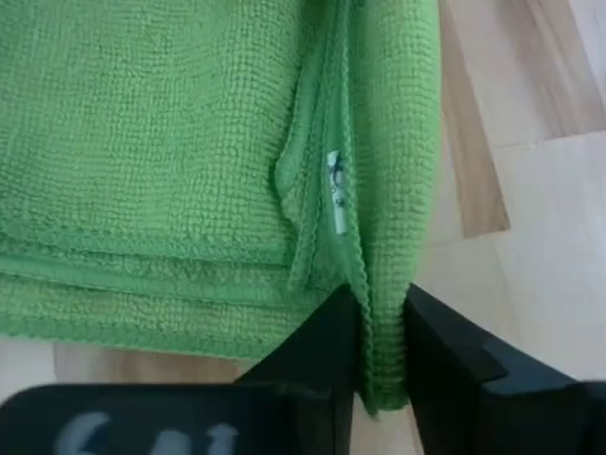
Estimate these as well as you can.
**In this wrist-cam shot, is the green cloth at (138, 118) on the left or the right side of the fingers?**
Left.

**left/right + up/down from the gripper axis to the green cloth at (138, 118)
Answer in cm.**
6.7 cm left; 4.6 cm up.

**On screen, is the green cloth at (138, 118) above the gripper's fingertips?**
Yes.

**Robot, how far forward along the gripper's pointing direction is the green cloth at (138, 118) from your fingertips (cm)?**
Approximately 2.6 cm.

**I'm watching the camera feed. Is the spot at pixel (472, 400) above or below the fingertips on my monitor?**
Below.

